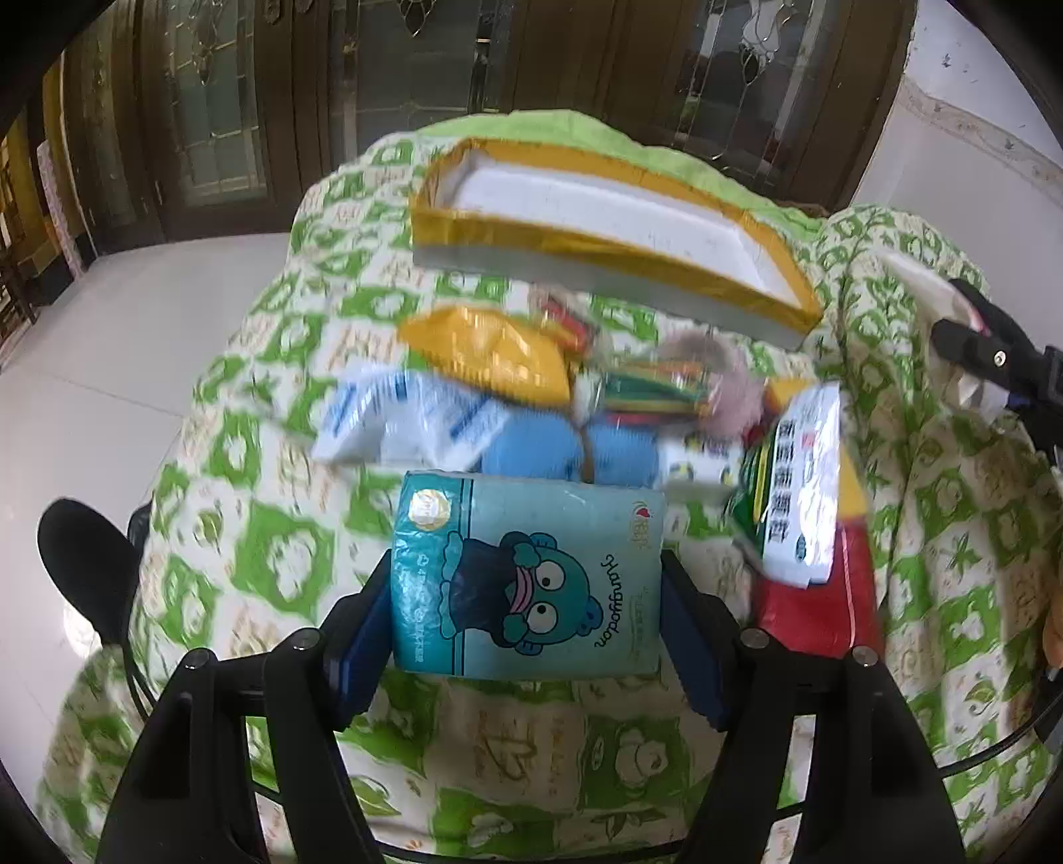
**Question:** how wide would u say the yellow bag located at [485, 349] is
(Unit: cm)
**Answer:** 2.9 centimetres

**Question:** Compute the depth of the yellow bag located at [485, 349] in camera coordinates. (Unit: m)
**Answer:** 0.144 metres

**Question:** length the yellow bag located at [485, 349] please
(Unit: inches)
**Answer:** 2.5 inches

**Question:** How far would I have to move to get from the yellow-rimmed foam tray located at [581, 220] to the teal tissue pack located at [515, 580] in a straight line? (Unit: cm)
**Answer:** 31.0 centimetres

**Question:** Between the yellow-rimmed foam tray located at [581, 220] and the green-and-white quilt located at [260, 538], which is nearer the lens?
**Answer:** the green-and-white quilt

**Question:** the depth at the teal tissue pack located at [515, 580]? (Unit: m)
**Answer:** 0.094 metres

